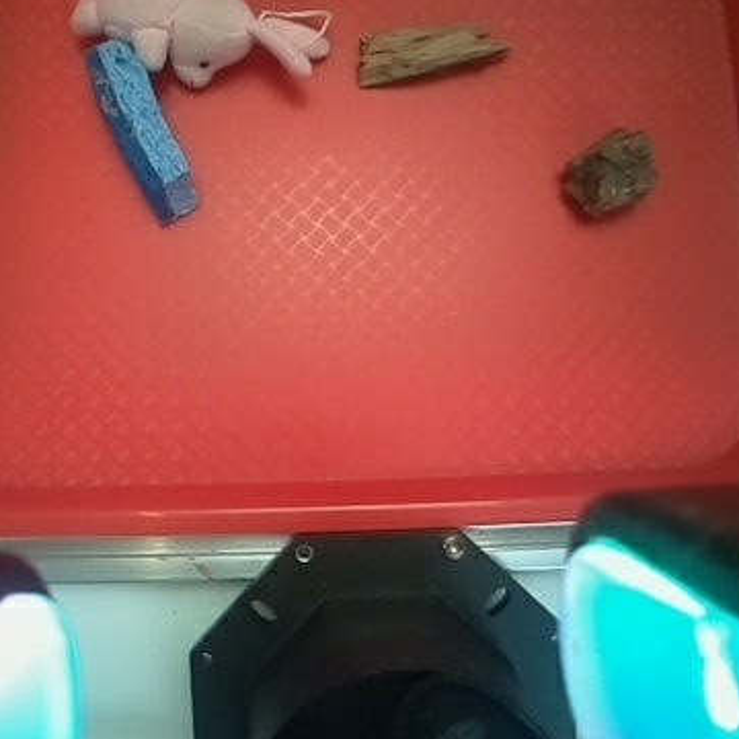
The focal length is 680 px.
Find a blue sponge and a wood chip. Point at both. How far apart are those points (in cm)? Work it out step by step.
Blue sponge: pixel (140, 132), depth ≈ 29.1 cm
Wood chip: pixel (430, 56), depth ≈ 30.3 cm
Offset in the image plane ≈ 13.3 cm
Depth offset = 30.3 − 29.1 = 1.2 cm
Straight-line distance = √(offset in the image plane² + depth offset²) = √(13.3² + 1.2²) = 13.4 cm
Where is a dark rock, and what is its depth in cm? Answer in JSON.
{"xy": [610, 173], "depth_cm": 29.8}
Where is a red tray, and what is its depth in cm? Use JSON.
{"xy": [317, 368], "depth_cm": 30.4}
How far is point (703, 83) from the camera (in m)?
0.314
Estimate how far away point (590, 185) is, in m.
0.301
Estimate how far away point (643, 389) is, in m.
0.305
